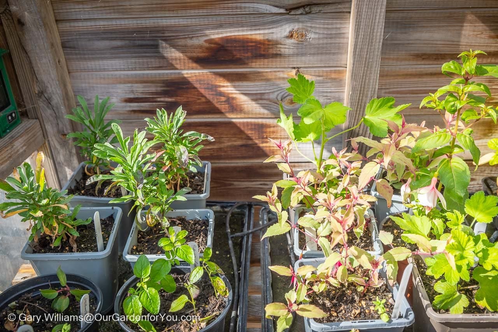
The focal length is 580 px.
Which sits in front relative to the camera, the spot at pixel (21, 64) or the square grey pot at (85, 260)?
the square grey pot at (85, 260)
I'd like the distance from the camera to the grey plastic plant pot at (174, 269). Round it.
26 inches
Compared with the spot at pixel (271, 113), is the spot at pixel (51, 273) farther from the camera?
no
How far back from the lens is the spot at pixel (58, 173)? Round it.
34 inches
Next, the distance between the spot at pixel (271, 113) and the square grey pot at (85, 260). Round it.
13 inches
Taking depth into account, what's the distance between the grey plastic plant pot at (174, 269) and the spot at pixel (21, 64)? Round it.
14 inches
